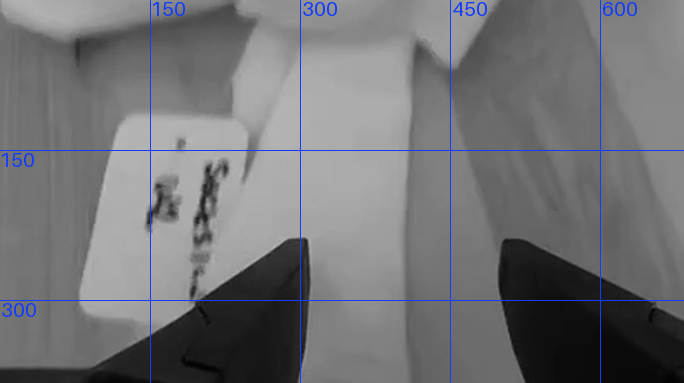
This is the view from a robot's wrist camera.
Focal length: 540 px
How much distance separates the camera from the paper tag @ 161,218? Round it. About 13 cm.
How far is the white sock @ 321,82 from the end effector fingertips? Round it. About 5 cm.
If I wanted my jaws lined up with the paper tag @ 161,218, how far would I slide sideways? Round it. Left: 6 cm.
